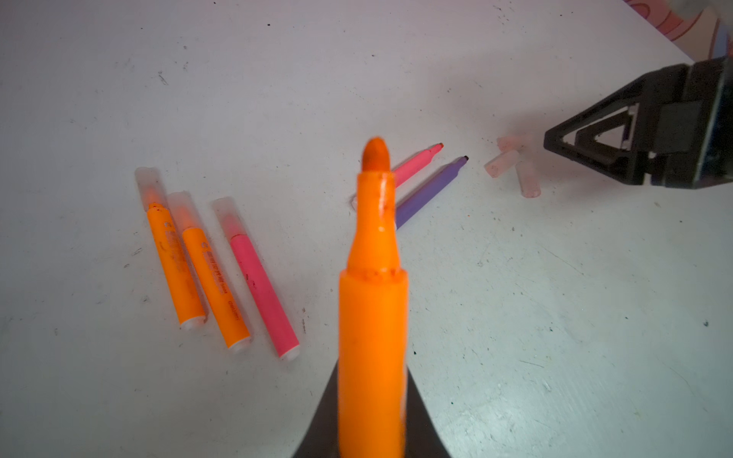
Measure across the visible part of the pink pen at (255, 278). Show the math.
Actual size ≈ 14.1 cm
Edge pixels: (219, 199), (293, 359)
Size in the image = √((293 - 219)² + (359 - 199)²) = 176 px
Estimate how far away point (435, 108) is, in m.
0.311
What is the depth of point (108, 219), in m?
0.209
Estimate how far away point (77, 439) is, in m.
0.157
